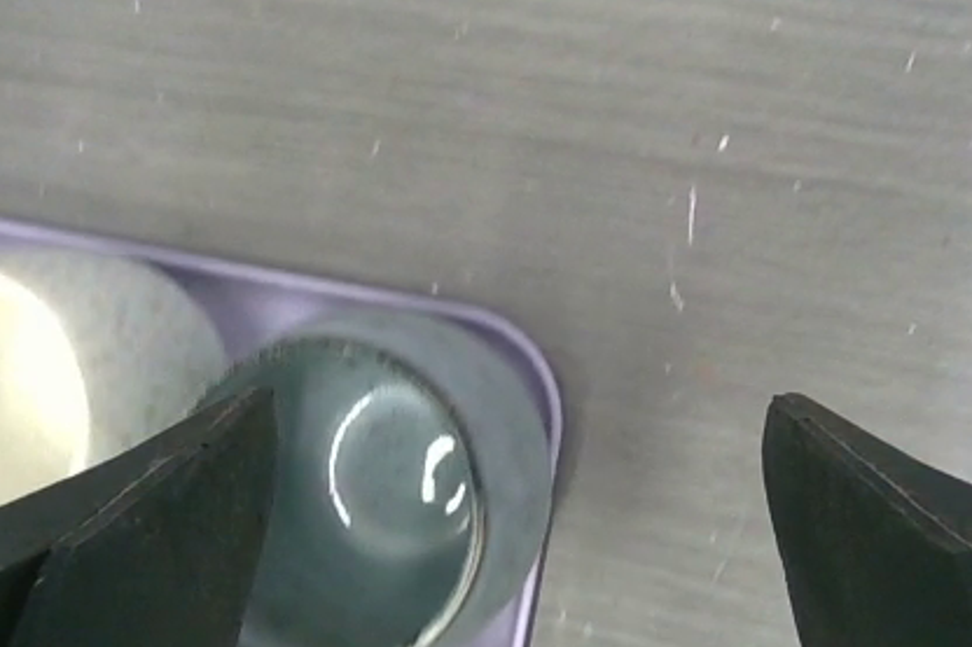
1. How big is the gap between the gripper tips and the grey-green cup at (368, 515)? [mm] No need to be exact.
about 157 mm
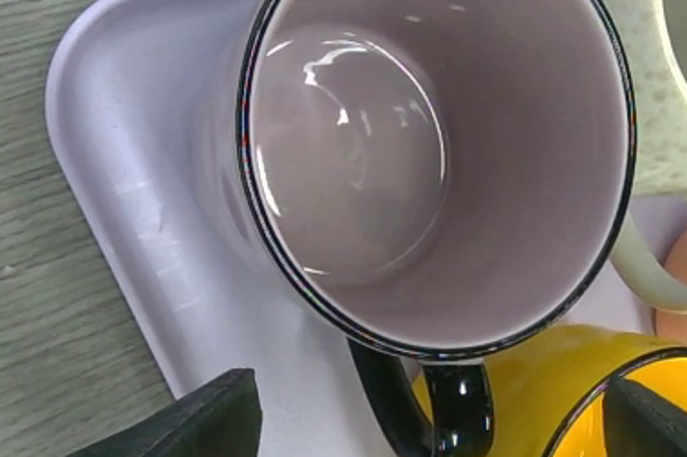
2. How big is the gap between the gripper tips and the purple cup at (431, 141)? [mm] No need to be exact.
about 98 mm
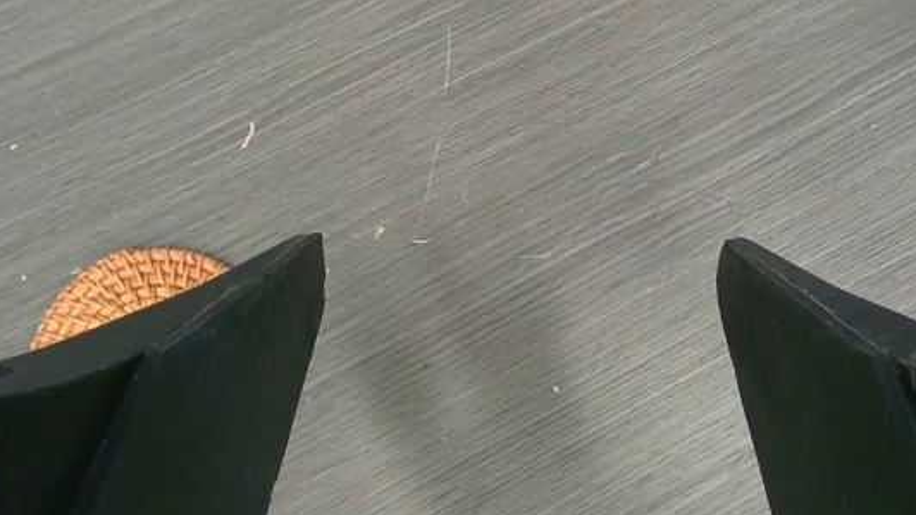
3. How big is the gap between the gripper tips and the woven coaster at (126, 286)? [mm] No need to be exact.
about 203 mm
